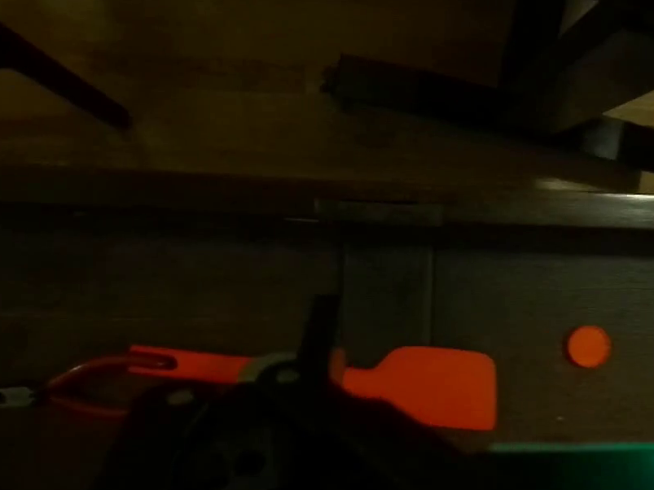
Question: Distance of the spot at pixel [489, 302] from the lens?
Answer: 431 mm

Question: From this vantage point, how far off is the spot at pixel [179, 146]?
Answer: 1108 mm

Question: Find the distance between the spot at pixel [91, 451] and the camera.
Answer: 444 mm

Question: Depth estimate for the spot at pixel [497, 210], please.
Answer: 354 mm

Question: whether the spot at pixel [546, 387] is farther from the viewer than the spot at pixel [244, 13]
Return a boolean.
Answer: false

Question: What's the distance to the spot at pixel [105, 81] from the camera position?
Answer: 1110 mm

